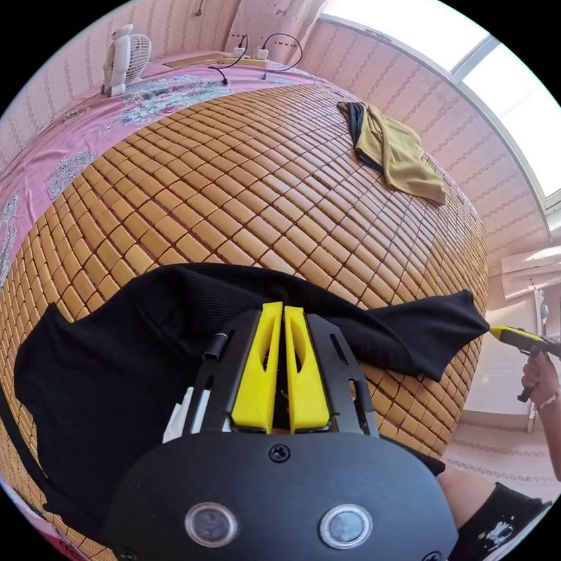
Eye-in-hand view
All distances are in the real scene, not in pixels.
how far is it the spot at (320,168) to the spot at (311,187)
Roughly is fine. Tell me briefly.
Approximately 0.05 metres.
How far does the camera sit from the spot at (224,176)? Roughly is fine. Tell me briefly.
Close to 0.23 metres.
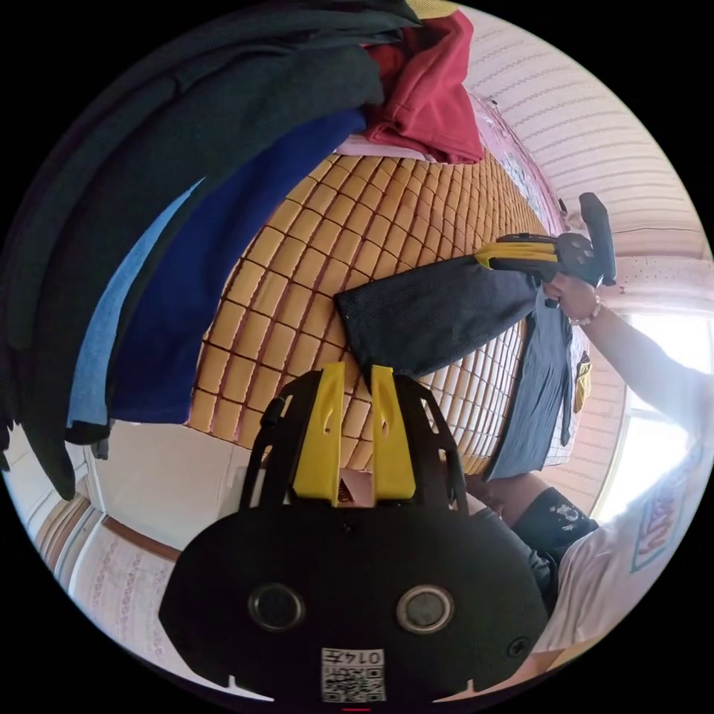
how far is it the spot at (449,221) to the spot at (304,364)
Roughly is fine. Tell me briefly.
Approximately 0.30 metres.
How far does the camera sit from the spot at (459,405)? Roughly is fine. Tell me briefly.
Close to 0.29 metres.
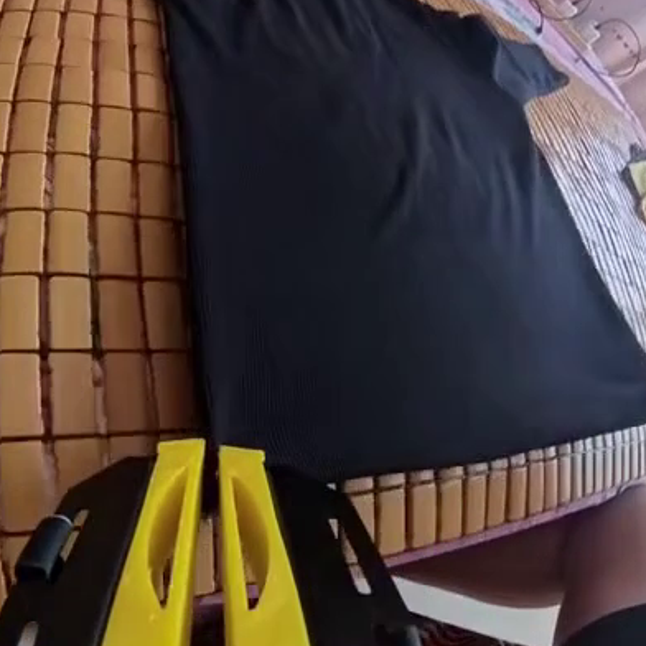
how far is it the spot at (70,312) to the spot at (337,81)
Roughly is fine. Tell me briefly.
Approximately 0.30 metres.
How far does the camera sit from the spot at (337,81)? Roughly is fine. Tell me briefly.
Close to 0.38 metres.
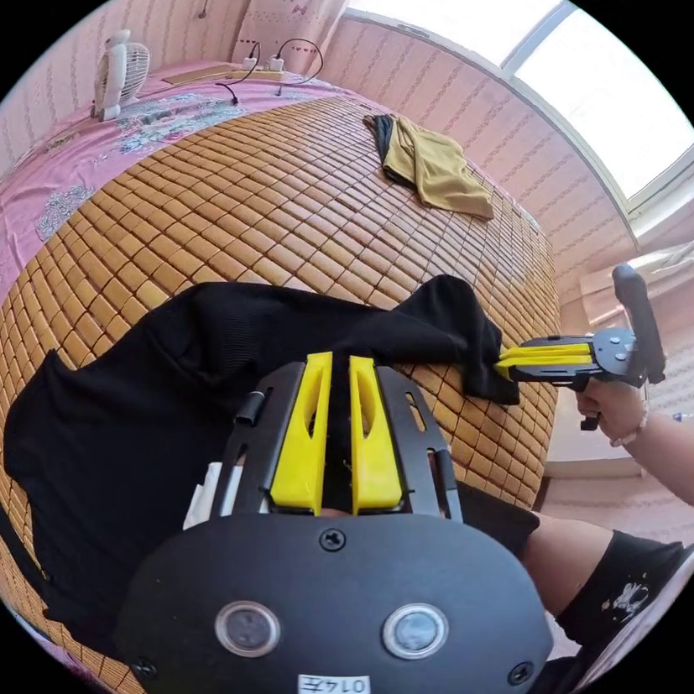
how far is it the spot at (164,378) to the spot at (492,187)
Roughly is fine. Tell me briefly.
Approximately 0.86 metres.
How far does the camera sit from the spot at (469,392)? Roughly is fine. Tell me briefly.
Close to 0.25 metres.
